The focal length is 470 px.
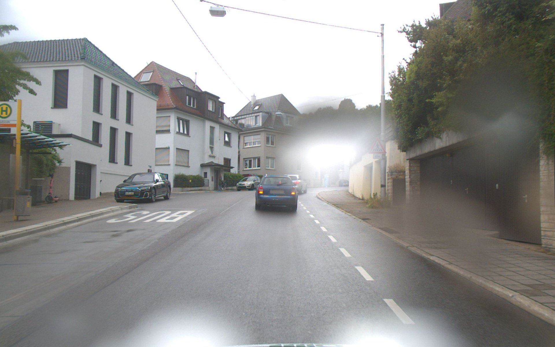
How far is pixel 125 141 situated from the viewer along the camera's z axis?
3366cm

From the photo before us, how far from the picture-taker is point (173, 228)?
41.8 feet

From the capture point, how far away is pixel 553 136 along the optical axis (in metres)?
8.46

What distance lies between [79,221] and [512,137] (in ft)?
40.5

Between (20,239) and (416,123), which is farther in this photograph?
(416,123)

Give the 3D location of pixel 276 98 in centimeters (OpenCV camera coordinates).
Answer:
(-89, -1051, 7123)

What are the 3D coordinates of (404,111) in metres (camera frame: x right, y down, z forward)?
(4.28, -1.97, 16.35)

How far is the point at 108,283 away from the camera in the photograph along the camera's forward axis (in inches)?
256

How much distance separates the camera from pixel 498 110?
35.3ft

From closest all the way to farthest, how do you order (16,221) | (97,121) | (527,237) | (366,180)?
1. (527,237)
2. (16,221)
3. (366,180)
4. (97,121)

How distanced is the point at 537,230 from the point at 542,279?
14.1ft

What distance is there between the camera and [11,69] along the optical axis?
58.8ft

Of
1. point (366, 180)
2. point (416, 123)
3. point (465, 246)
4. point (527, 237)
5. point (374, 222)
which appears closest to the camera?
point (465, 246)

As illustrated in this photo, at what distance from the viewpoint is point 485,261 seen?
7.94 m

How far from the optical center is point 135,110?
3525 cm

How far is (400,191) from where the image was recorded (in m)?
21.3

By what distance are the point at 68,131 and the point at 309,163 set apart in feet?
147

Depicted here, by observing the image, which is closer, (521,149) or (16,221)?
(521,149)

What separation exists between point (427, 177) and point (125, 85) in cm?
2385

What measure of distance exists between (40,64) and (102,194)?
872cm

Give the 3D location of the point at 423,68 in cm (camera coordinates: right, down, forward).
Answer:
(448, -309, 1482)

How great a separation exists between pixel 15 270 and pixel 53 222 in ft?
19.2

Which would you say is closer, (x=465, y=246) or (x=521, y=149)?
(x=465, y=246)
